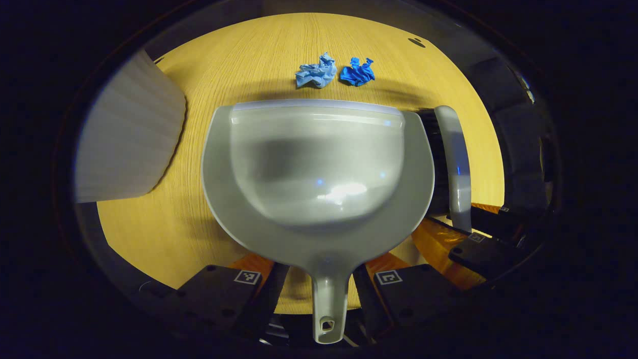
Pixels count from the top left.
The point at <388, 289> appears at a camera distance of 5.9cm.
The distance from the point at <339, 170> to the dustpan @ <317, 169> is 2.1cm.
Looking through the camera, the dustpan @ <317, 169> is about 15.0cm away.
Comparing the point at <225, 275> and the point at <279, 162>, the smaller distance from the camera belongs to the point at <225, 275>.
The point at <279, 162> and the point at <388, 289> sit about 14.2cm from each other.
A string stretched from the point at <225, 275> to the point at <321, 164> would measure 13.0cm.
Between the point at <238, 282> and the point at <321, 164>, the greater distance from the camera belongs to the point at <321, 164>.
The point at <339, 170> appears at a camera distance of 15.1cm.
